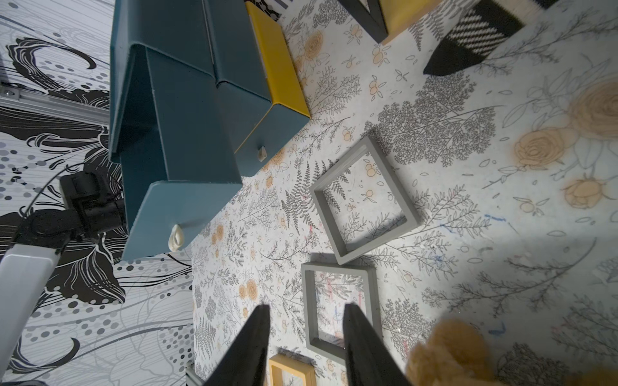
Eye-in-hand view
Pointing the fingers straight at the striped sock at (490, 23) calls for a shift of 14.4 cm to the right and 12.4 cm up.
